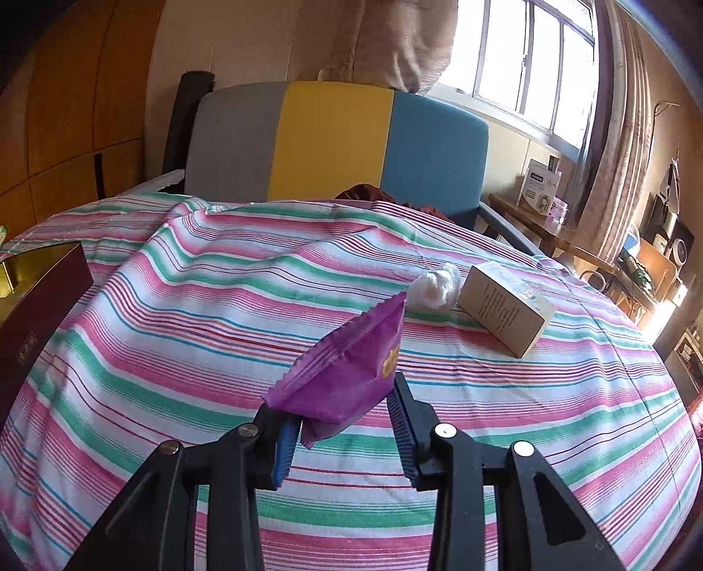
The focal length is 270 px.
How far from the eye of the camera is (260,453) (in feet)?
0.231

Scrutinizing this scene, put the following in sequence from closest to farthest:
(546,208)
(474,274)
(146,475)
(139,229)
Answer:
(146,475) < (474,274) < (139,229) < (546,208)

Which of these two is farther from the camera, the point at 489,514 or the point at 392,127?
the point at 392,127

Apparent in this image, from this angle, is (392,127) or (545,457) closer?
(545,457)

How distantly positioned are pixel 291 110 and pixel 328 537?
1.034 meters

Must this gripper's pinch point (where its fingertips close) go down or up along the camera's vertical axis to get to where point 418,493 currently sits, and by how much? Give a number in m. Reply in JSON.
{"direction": "down", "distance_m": 0.066}

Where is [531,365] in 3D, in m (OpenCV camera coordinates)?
(0.186, 0.058, 0.217)

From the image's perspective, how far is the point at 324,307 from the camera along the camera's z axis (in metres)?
0.238

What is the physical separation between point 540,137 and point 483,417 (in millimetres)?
1525

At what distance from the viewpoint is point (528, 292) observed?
0.759 ft

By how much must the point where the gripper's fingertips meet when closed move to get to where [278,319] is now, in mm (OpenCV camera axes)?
(-55, -26, 84)

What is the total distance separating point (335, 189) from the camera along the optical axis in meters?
0.845

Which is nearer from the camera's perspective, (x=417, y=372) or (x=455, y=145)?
(x=417, y=372)

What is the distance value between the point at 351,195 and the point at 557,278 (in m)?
0.520

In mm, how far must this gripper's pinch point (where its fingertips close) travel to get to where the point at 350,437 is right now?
42

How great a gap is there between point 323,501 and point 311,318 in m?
0.145

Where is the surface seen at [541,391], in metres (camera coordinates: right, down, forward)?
(0.181, 0.078, 0.191)

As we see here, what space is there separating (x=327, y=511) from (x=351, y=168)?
903mm

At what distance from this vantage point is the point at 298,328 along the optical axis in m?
0.212

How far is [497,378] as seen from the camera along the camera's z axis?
0.200 metres

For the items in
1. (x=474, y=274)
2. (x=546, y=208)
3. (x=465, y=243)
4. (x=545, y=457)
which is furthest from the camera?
(x=546, y=208)

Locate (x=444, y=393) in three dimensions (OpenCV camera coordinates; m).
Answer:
(0.073, 0.063, 0.181)

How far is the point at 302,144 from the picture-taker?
784 mm

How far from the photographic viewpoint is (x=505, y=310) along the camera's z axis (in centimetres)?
23.1

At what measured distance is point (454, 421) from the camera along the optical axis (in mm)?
162

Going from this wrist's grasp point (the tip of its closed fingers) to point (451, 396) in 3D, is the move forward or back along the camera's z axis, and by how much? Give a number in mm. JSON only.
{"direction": "forward", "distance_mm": 50}

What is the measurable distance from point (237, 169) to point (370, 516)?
1.018 m
